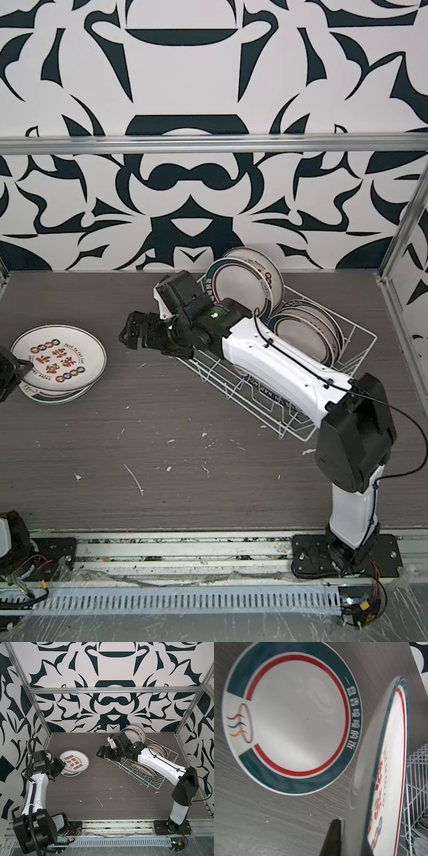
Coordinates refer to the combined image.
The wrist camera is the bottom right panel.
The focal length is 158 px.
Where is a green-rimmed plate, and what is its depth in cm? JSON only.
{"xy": [292, 714], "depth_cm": 20.9}
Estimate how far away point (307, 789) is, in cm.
22.0
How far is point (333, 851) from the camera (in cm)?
6.9
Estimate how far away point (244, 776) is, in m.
0.194
